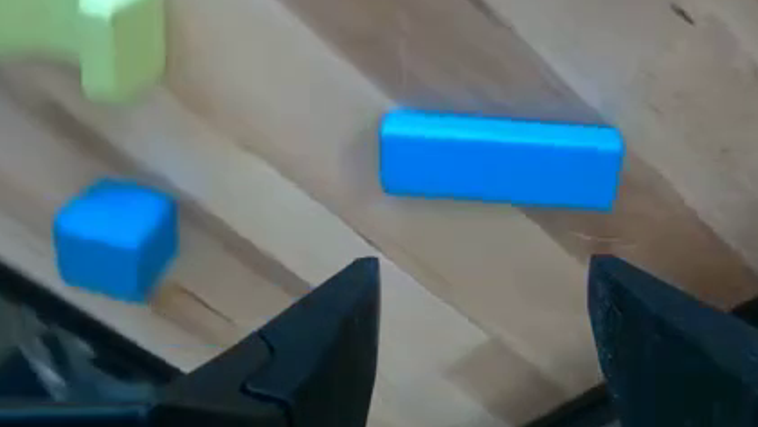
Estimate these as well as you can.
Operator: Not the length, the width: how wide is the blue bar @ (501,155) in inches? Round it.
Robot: 1
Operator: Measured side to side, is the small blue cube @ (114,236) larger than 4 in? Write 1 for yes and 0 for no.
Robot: 0
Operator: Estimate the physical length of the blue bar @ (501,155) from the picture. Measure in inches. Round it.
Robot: 3
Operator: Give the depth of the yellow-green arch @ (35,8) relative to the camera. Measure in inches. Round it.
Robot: 7
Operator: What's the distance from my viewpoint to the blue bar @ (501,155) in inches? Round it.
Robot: 7
